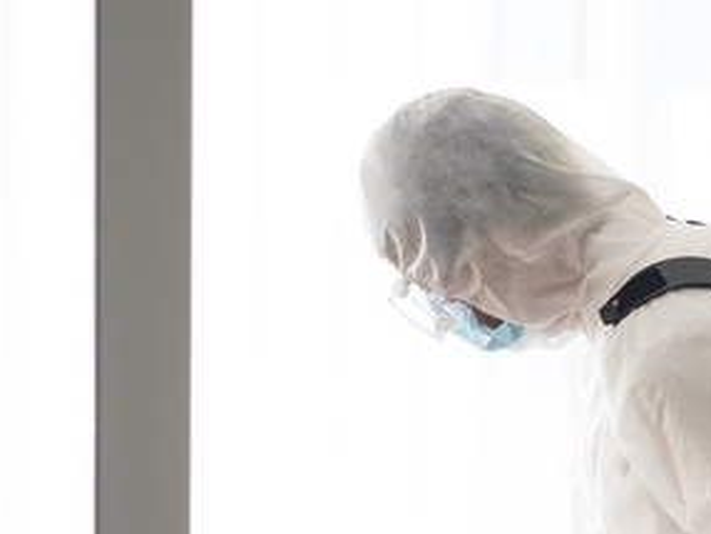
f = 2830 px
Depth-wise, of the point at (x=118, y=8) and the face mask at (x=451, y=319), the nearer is the point at (x=118, y=8).
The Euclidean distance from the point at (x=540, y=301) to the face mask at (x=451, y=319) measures 12cm.
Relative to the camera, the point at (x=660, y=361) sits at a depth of 231cm.
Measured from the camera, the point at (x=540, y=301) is 251cm away.
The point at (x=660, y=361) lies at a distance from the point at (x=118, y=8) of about 72cm.
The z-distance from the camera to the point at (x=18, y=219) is 176cm.
